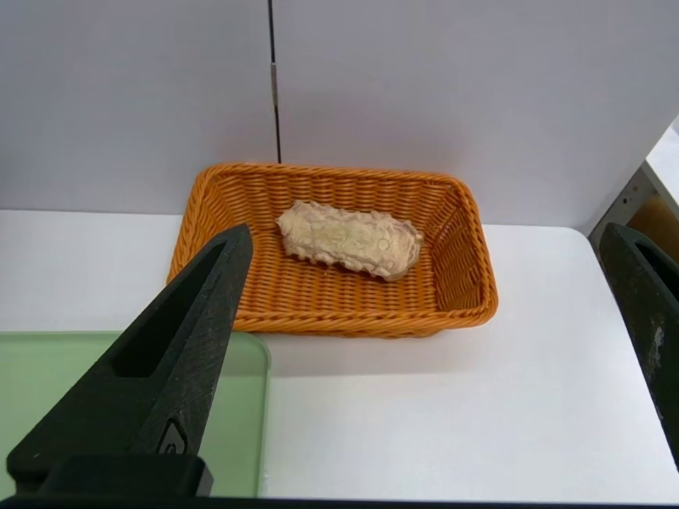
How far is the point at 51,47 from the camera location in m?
0.41

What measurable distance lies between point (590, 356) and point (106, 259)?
21.40 inches

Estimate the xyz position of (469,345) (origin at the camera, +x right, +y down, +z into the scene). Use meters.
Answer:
(0.139, 0.097, 0.480)

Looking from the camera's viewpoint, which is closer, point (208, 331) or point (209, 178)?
point (208, 331)

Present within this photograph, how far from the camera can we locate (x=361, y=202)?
1.733 ft

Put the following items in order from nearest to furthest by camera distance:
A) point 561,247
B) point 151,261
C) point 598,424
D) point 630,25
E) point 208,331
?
point 208,331 → point 630,25 → point 598,424 → point 151,261 → point 561,247

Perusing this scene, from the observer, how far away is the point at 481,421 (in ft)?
1.41

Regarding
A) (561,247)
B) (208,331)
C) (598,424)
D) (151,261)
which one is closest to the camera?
(208,331)

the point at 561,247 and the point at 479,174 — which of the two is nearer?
the point at 479,174

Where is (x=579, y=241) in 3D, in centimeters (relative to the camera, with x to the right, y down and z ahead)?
(31.9, -1.8, 58.2)

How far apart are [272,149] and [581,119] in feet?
1.08

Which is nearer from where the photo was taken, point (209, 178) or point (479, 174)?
point (209, 178)

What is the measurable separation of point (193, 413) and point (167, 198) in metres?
0.51

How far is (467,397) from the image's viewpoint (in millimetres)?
443

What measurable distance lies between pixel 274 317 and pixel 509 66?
0.32 meters

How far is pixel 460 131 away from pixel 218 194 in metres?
0.27

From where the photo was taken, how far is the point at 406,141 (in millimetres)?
487

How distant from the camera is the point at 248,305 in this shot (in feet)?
1.60

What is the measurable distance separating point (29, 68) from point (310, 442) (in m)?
0.41

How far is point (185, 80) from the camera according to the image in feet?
1.42

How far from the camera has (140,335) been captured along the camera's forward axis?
85 mm

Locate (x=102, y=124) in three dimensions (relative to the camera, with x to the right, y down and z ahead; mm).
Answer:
(-230, -127, 472)

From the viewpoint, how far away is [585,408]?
17.29 inches
